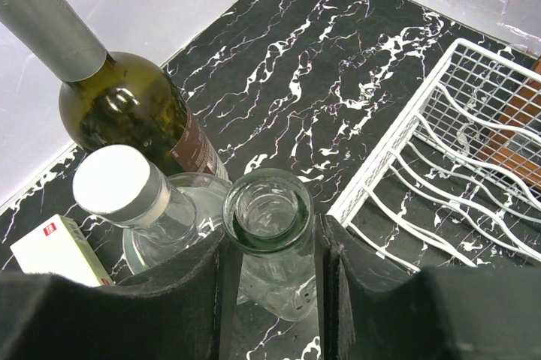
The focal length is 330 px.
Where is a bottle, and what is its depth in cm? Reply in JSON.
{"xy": [121, 103], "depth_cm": 18.6}
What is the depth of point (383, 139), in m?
0.232
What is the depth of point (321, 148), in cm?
39.9
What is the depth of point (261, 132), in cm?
41.3
